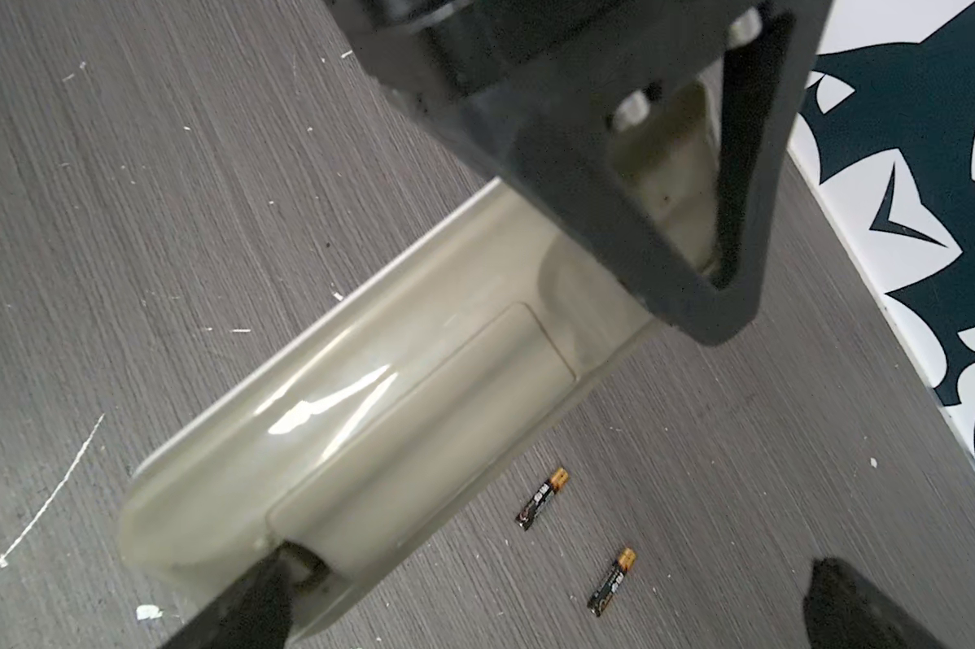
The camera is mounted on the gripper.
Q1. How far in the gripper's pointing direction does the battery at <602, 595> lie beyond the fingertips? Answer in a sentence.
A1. Along the gripper's pointing direction, the battery at <602, 595> lies ahead of the fingertips by 6.4 inches.

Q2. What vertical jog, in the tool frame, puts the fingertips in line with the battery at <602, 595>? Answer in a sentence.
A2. In the end effector frame, the vertical misalignment between the approach axis and the battery at <602, 595> is 9.5 inches down.

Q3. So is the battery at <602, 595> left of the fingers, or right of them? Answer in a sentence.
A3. Relative to my fingers, the battery at <602, 595> is on my right.

